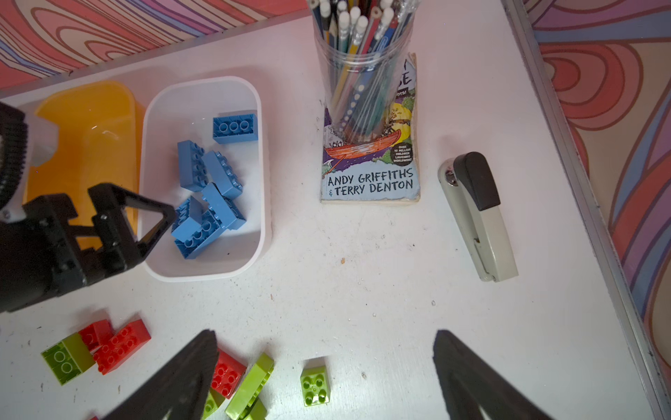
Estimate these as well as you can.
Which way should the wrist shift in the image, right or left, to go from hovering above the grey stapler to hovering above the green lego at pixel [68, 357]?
left

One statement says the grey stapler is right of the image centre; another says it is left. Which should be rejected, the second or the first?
the second

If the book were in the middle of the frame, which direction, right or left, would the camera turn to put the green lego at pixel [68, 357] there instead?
left

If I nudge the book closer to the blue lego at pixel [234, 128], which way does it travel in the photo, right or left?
left

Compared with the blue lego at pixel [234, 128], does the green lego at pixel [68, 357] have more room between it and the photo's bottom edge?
no

